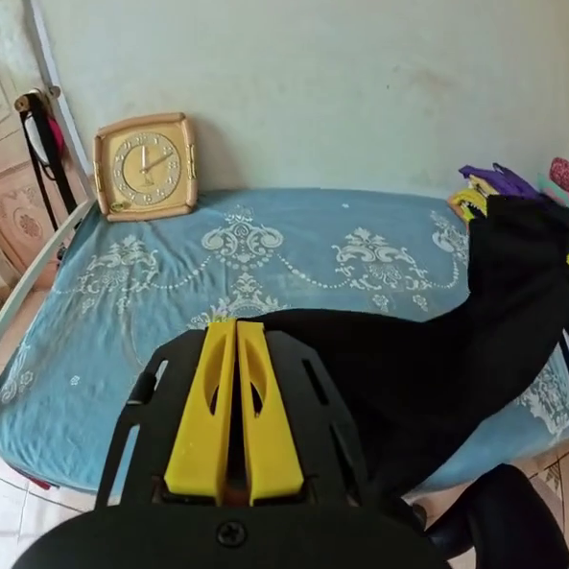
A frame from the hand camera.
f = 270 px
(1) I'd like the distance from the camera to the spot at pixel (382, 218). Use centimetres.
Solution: Close to 112.5 cm.
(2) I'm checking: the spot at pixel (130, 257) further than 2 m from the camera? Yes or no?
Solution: No.
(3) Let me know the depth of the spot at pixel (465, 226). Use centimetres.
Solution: I'd estimate 117.4 cm.
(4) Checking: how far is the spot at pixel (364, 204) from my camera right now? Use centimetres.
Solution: It's roughly 119.4 cm from the lens.
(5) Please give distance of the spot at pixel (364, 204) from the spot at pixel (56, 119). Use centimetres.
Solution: My estimate is 146.6 cm.
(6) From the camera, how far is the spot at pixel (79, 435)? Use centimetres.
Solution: Around 43.0 cm.
